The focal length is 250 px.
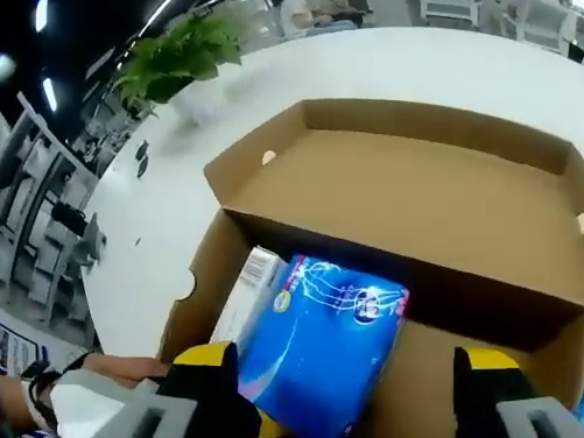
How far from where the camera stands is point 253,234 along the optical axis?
22.1 cm

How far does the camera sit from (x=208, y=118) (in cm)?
62.9

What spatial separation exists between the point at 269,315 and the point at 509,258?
0.170m

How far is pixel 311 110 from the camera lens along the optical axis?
26.9cm

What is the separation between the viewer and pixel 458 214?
0.435 feet

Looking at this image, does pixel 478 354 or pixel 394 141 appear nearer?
pixel 478 354

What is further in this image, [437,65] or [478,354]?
[437,65]

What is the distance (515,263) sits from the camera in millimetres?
93

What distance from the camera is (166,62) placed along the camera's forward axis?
438 millimetres

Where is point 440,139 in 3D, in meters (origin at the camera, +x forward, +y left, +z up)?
(0.198, -0.139, 0.081)

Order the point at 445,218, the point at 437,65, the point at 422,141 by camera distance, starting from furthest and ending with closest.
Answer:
the point at 437,65
the point at 422,141
the point at 445,218

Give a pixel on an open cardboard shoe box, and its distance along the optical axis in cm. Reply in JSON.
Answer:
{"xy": [493, 340], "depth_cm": 13.2}

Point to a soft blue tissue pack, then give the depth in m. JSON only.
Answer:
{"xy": [324, 346], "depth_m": 0.147}

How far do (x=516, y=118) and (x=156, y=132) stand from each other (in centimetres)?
117.5

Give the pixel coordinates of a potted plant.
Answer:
(178,55)

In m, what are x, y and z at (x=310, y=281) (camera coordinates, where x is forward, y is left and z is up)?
(0.176, -0.013, -0.046)

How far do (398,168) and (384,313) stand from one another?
0.382 feet

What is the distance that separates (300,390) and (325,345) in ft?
0.125

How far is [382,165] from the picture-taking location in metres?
0.193

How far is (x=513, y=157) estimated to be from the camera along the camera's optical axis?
0.506ft

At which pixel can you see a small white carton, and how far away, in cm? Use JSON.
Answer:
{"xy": [246, 294], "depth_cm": 18.8}
